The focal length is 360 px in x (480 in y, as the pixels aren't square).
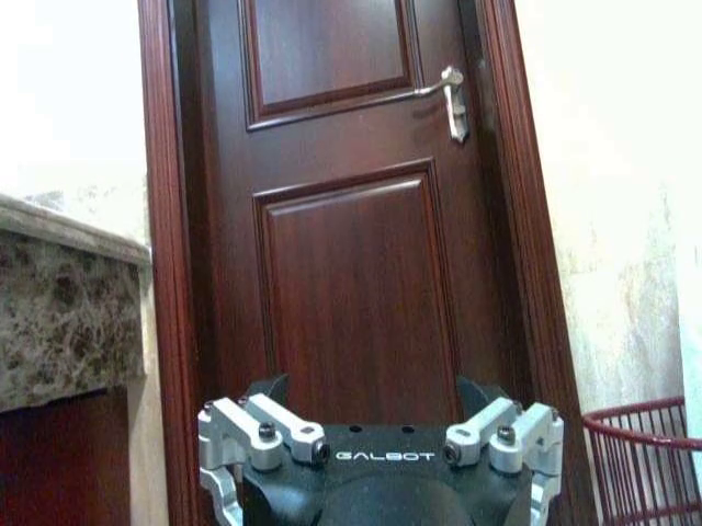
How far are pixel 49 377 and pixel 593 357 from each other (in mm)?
990

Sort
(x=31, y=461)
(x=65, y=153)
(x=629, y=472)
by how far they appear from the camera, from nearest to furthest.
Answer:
(x=31, y=461)
(x=629, y=472)
(x=65, y=153)

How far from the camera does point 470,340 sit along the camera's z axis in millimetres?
860

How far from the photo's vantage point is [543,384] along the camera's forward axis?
2.392 feet

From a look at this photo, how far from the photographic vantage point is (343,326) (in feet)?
2.87

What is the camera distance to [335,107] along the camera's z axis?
927mm

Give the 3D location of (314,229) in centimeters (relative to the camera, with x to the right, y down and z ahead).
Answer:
(-10.8, -7.0, 89.9)

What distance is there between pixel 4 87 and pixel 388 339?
3.339 feet

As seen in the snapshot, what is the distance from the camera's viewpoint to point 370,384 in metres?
0.86

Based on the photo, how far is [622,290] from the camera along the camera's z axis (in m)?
0.75

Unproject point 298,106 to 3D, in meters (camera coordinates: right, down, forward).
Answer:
(-0.152, -0.314, 0.930)

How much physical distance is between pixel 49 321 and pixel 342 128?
0.67 meters

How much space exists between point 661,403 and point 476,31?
721mm

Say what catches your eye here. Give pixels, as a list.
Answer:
- hamper [647,448]

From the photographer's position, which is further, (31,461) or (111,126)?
(111,126)

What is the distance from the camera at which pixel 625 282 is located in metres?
0.75

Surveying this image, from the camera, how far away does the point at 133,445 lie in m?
0.75

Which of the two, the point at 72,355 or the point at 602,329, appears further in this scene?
the point at 602,329
